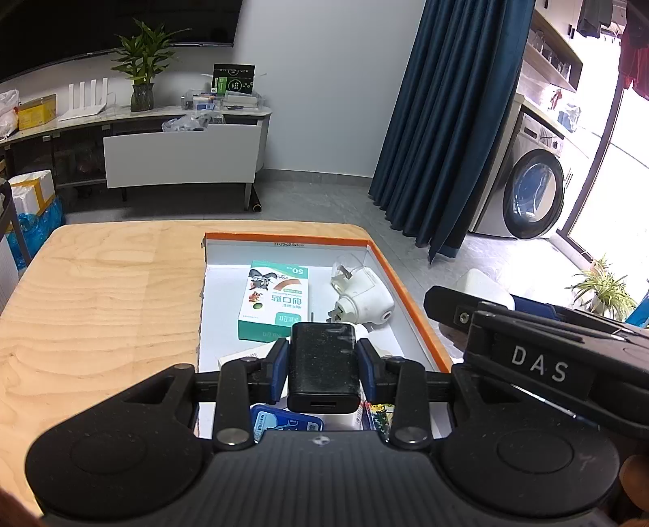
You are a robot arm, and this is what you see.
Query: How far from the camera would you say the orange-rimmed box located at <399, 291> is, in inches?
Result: 13.9 inches
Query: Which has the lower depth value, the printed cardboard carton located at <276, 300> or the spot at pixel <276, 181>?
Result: The printed cardboard carton located at <276, 300>
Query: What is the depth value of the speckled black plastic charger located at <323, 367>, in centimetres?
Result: 13.1 centimetres
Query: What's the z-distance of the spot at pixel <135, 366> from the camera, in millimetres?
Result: 245 millimetres
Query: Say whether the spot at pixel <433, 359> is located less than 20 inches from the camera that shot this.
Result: Yes
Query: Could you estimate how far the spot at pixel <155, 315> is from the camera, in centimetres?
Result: 30.0 centimetres
